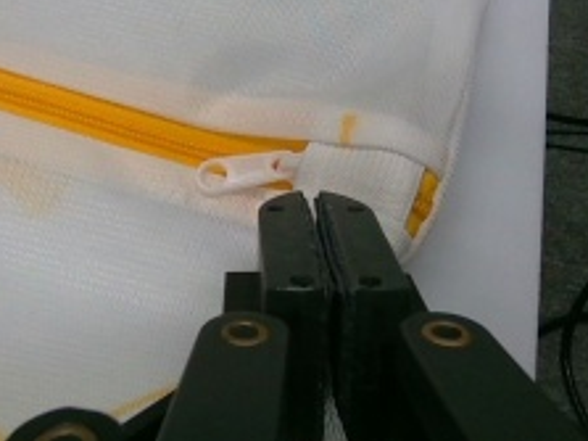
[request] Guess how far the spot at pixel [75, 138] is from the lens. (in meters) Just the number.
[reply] 0.152
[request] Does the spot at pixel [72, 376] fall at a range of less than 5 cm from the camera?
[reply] Nope.
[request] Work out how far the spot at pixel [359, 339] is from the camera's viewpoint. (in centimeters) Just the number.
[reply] 7.8
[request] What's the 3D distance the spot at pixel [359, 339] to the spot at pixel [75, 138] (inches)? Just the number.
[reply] 4.3
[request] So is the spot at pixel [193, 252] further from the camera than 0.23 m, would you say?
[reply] Nope.
